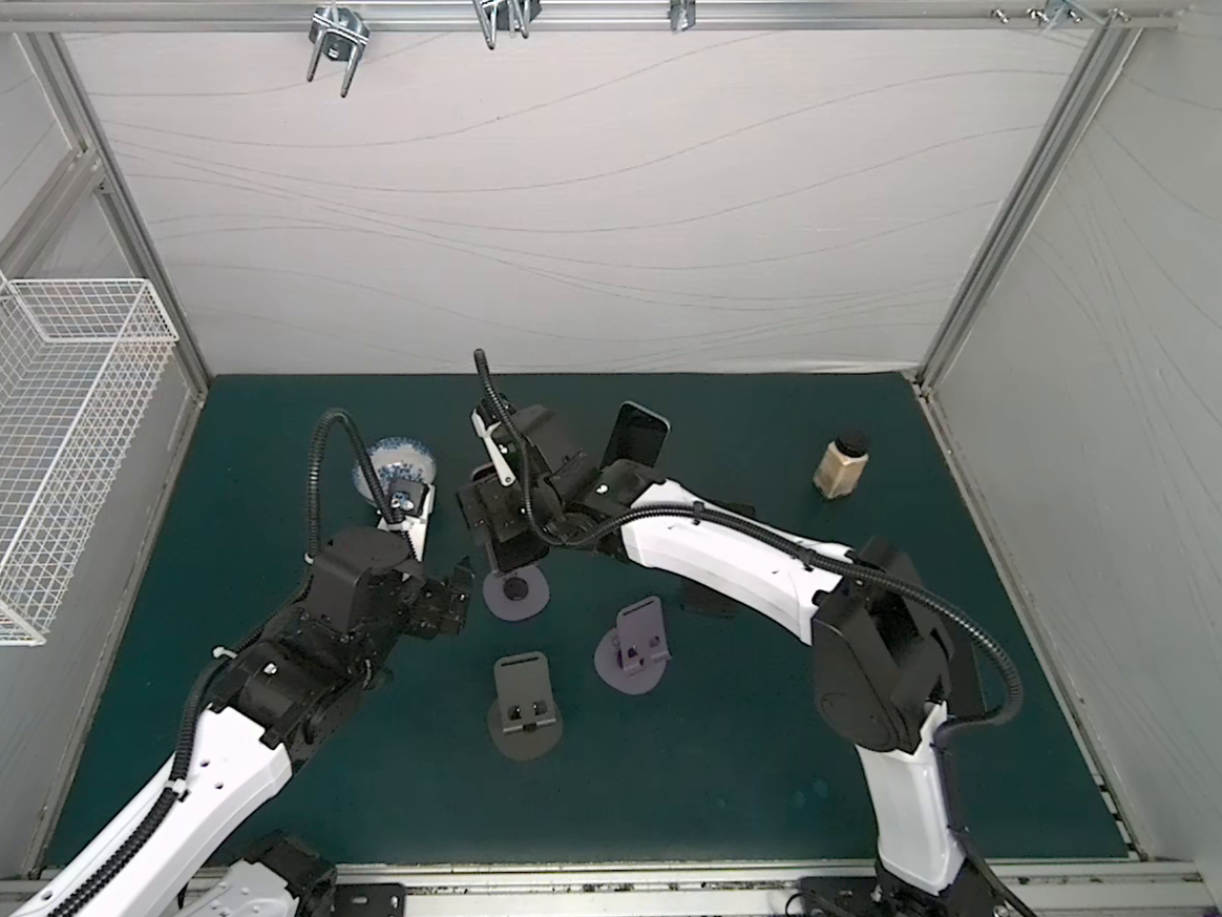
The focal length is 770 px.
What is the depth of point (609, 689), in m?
0.916
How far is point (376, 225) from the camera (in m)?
1.062
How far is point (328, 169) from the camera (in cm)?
99.3
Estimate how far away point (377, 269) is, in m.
1.103
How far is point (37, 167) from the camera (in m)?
0.873
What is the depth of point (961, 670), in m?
0.919
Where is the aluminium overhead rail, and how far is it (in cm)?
(553, 7), 80.2 cm
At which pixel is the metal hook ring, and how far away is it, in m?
(680, 11), 0.798 m
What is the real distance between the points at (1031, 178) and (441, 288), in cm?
80.0
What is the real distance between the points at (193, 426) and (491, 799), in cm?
73.2
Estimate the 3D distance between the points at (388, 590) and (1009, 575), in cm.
91.1
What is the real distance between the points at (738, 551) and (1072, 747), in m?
0.605
